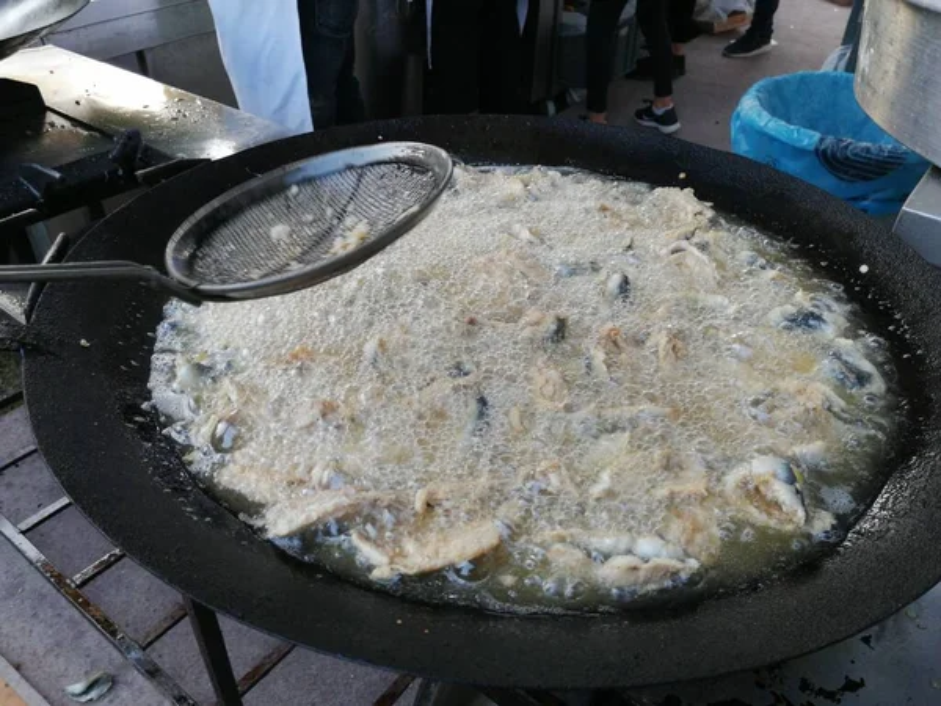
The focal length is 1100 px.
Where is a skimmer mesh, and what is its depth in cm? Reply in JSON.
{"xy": [306, 221], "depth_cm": 88.1}
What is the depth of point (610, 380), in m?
0.873
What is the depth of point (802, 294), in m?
0.939
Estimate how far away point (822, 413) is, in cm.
84.8
